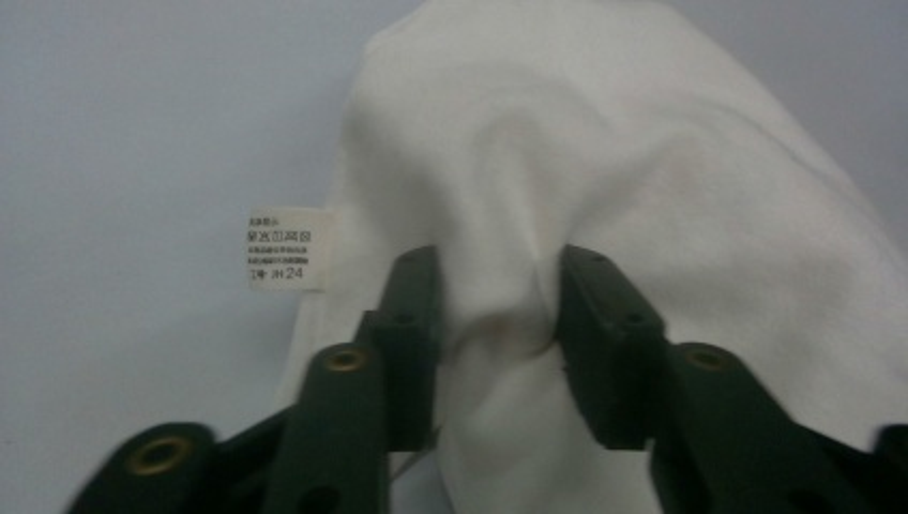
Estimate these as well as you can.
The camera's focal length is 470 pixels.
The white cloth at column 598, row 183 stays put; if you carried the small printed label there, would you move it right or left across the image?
right
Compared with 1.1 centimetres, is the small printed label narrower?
No.
